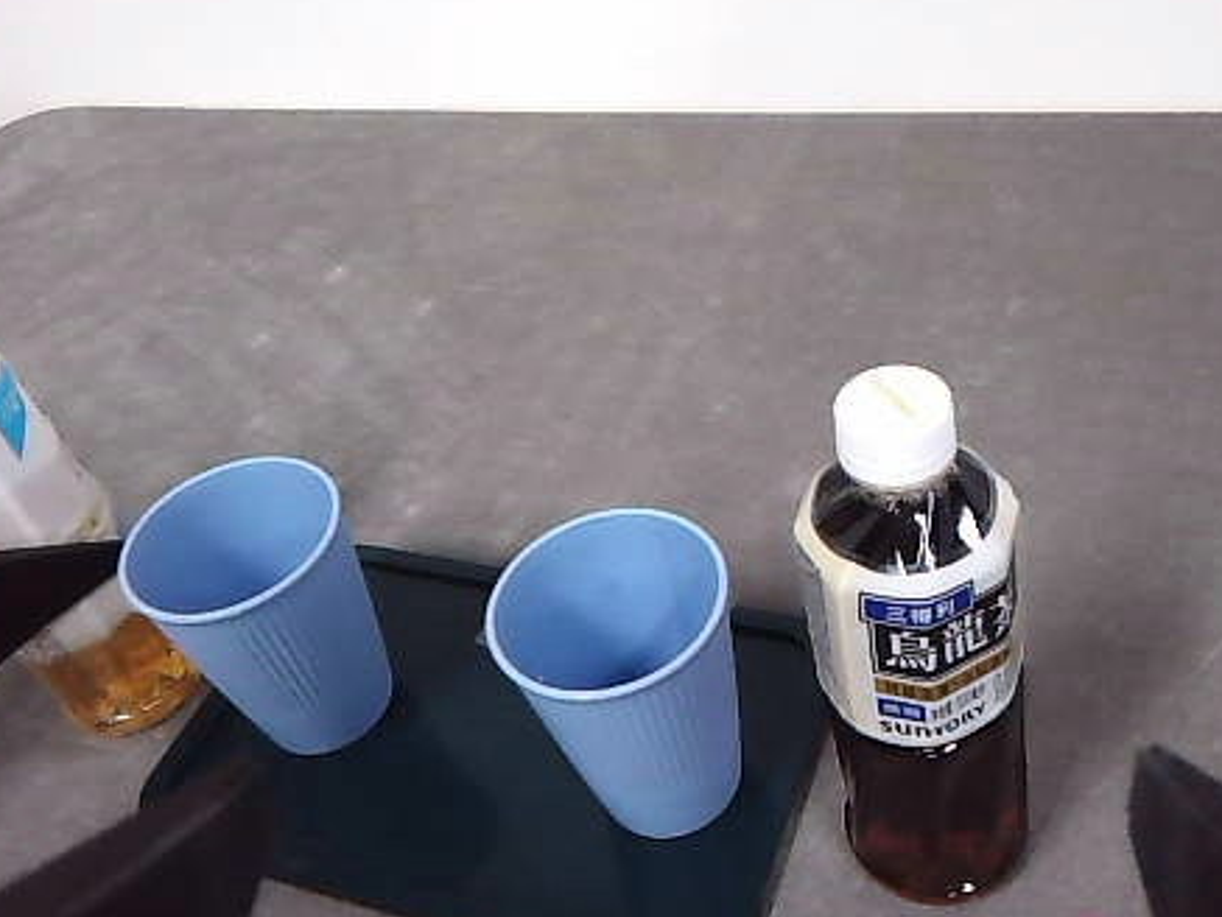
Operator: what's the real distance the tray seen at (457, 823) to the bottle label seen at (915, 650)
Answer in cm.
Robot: approximately 23.3 centimeters
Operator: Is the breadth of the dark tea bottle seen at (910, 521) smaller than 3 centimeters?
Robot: nope
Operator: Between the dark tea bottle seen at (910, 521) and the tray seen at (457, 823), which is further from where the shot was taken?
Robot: the tray
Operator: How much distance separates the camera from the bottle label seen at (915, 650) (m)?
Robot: approximately 0.342 meters
